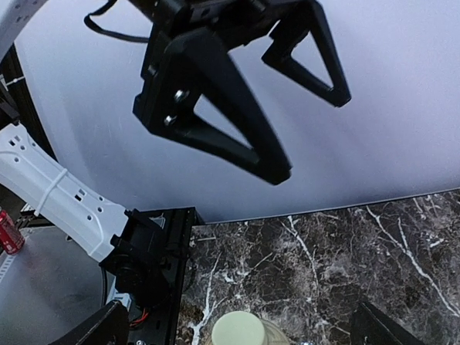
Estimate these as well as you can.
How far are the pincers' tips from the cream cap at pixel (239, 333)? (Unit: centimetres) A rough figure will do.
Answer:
4 centimetres.
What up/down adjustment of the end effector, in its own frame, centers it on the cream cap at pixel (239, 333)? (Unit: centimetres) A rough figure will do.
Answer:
4 centimetres down.
